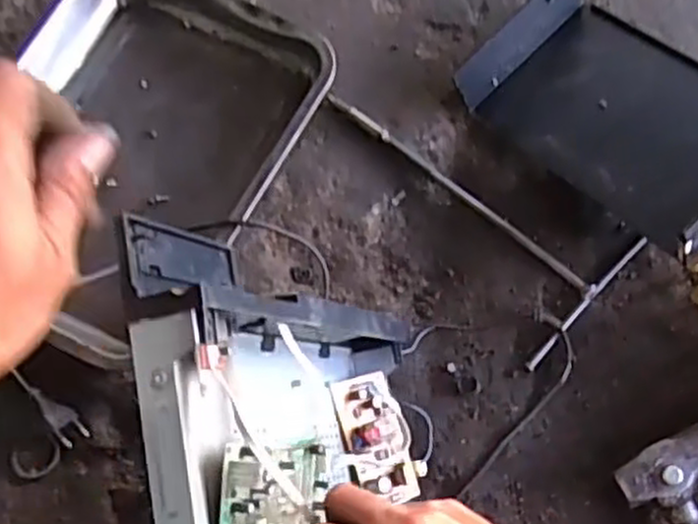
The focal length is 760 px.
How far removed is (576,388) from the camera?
62.4 cm

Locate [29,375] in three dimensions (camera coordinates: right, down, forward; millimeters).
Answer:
(-256, 98, 678)

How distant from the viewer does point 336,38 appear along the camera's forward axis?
77.9 cm

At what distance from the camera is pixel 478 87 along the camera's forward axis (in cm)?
72.7

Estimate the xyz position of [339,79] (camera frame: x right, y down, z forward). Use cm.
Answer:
(-0.3, -16.9, 76.3)

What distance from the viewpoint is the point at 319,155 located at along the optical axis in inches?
29.48

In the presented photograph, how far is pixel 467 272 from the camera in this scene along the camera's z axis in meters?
0.689

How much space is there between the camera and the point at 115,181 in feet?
2.476

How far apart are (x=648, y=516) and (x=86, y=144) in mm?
483

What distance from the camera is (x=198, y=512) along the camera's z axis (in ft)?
1.465

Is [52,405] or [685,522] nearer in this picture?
[685,522]

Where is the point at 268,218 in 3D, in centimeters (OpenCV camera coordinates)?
(-6.9, -3.7, 73.5)

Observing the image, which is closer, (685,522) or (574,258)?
(685,522)

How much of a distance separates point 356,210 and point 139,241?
29.7 cm

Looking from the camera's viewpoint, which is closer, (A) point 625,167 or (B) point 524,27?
(A) point 625,167

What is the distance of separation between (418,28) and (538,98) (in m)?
0.143

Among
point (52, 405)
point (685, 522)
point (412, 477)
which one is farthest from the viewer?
point (52, 405)

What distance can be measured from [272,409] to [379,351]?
0.141 meters

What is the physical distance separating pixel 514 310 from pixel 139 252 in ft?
1.094

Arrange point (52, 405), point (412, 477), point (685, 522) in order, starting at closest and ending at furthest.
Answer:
point (685, 522) < point (412, 477) < point (52, 405)

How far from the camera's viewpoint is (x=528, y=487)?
24.01 inches

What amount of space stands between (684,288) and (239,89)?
0.457m

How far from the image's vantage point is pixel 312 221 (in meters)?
0.729
